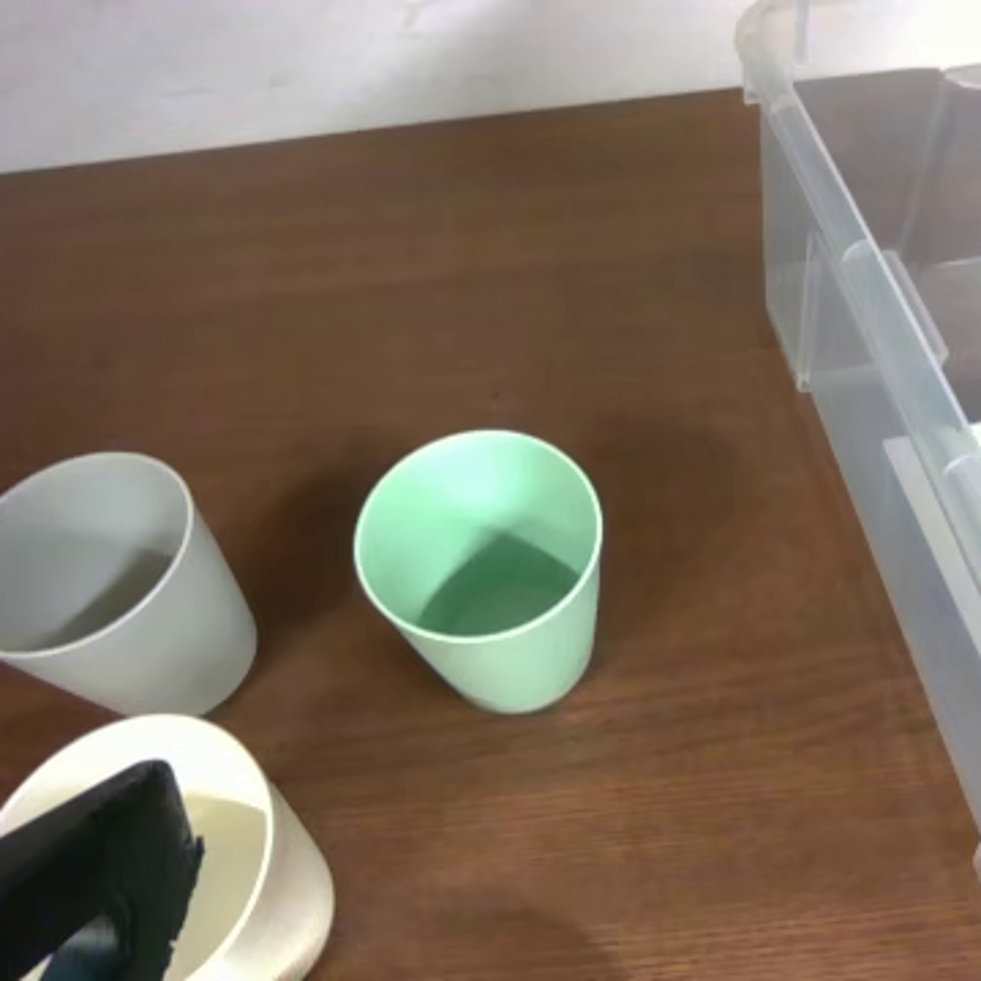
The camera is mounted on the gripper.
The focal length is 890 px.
Query: State the lateral offset of the mint cup near [475, 540] with respect to the gripper tips. [mm] Count left as positive.
Result: 54
Query: the depth at the mint cup near [475, 540], in mm?
Result: 332
